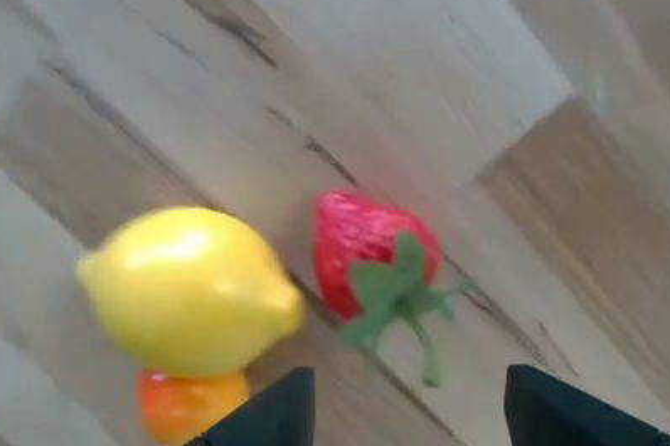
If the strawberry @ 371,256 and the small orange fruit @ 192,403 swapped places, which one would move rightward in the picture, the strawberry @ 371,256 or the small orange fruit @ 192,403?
the small orange fruit

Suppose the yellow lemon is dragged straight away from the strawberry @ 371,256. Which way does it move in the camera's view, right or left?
left

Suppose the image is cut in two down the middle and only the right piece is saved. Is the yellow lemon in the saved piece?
no

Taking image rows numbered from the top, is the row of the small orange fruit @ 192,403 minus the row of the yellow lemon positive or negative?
positive

